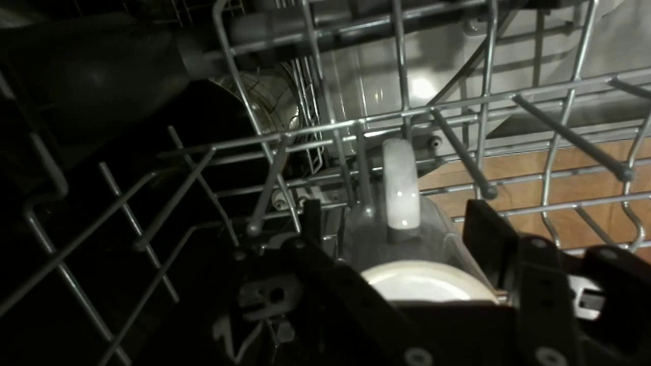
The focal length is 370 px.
**Which is more close to camera, the mug at [432, 281] or the spot at pixel [177, 297]? Tell me briefly.**
The mug at [432, 281], by the look of it.

**Estimate the real-world distance between the spot at pixel [157, 157] and the mug at [432, 281]. Tell me briefly.**
roughly 6.4 inches

**Taking depth into account, what's the distance between the spot at pixel [177, 297] and the handle at [402, 188]? Tell me briefly.**
6.6 inches

**whether the handle at [402, 188] is farther from the viewer than the spot at pixel [157, 157]**
no

**I'd like the distance from the camera to the spot at pixel [497, 16]. Tell me briefly.**
It's 6.4 inches away.

**Tell me how far into the scene the spot at pixel [345, 33] sits, measured from the camera. Tell me briefly.**
It's 6.9 inches away.

**Which of the two, the spot at pixel [635, 60] or the spot at pixel [488, 189], is further from the camera? Tell me briefly.**
The spot at pixel [635, 60] is the more distant one.

